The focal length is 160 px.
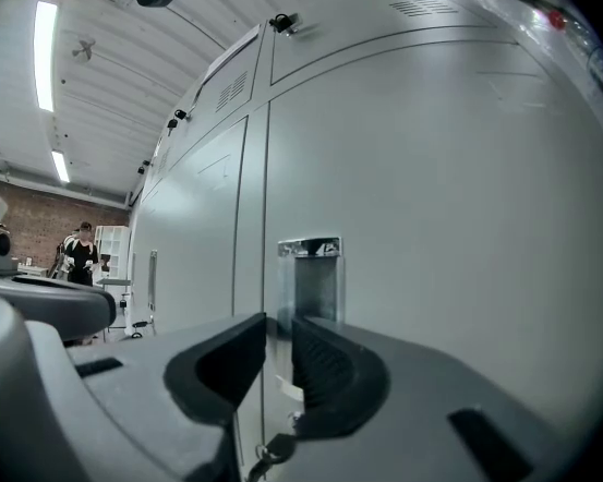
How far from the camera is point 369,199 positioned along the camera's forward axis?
0.083 meters

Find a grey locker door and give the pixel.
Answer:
(451, 219)

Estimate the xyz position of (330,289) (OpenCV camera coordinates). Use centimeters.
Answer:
(1.9, 3.0, 10.1)

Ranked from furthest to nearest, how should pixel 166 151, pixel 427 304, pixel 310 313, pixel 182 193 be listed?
1. pixel 166 151
2. pixel 182 193
3. pixel 310 313
4. pixel 427 304

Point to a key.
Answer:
(268, 453)

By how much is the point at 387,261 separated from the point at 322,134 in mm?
90

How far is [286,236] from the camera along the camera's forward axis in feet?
0.361

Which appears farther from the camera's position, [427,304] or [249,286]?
[249,286]

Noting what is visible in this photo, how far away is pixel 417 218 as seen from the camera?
71 mm

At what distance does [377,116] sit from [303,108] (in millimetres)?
61

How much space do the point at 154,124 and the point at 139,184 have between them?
194.1 cm

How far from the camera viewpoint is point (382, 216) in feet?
0.260

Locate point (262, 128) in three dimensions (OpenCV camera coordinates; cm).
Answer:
(-3.5, -10.6, 13.2)

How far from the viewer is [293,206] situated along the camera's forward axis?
0.344 ft

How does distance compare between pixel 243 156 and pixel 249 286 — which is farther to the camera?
pixel 243 156

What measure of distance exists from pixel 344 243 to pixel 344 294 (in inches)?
1.25

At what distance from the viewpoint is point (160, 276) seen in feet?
0.680

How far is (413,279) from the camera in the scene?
69 millimetres

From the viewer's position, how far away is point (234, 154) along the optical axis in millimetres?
147
